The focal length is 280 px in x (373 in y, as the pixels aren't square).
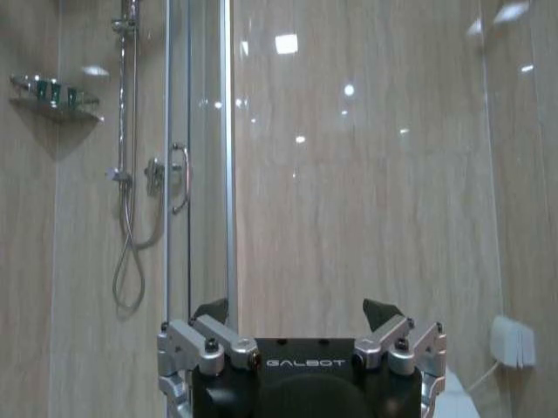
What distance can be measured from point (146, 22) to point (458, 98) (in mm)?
1481

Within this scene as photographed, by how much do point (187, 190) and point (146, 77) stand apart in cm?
74.4

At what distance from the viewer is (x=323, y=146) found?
1280 mm

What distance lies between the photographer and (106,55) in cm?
141.2

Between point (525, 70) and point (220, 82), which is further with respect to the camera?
point (220, 82)

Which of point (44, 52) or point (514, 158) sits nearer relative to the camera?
point (514, 158)

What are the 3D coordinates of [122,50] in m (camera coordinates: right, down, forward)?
(-0.768, -0.593, 1.395)

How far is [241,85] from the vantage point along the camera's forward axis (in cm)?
134.0

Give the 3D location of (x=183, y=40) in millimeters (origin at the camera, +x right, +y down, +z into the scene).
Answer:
(-328, -443, 979)

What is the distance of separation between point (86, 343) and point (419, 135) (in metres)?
1.678

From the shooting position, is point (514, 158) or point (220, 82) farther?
point (220, 82)

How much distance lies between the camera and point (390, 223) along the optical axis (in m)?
1.228

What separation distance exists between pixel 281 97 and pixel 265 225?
1.468ft

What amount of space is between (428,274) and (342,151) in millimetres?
543

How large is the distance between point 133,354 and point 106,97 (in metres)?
0.941

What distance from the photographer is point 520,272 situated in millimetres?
1038

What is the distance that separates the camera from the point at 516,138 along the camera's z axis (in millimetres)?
1046

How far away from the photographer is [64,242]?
4.492 ft

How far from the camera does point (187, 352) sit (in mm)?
152

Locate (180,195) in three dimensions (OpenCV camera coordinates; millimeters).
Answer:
(-315, -39, 906)

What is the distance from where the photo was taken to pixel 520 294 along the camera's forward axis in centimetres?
104.1
